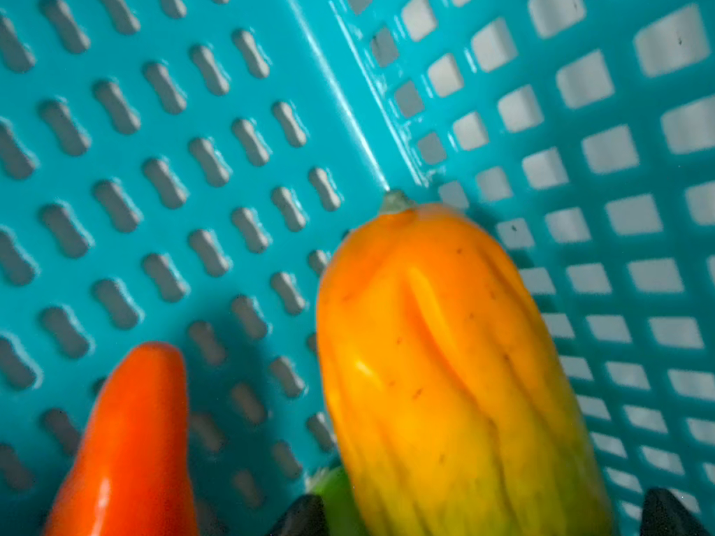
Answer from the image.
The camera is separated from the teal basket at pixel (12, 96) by 12 centimetres.
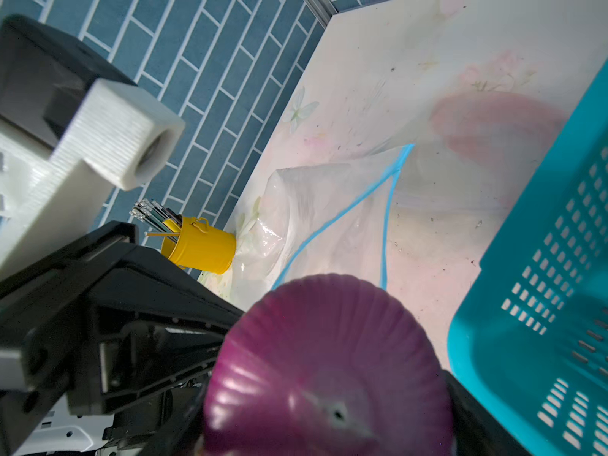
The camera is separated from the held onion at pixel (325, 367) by 6 centimetres.
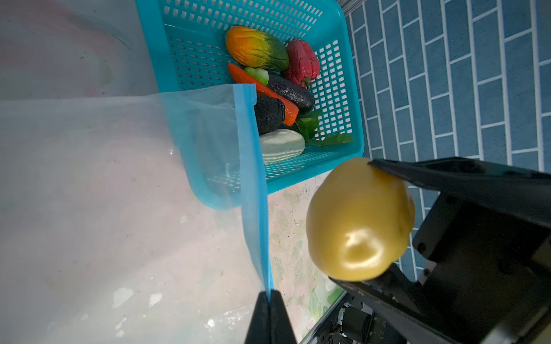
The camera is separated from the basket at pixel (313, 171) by 28 centimetres.
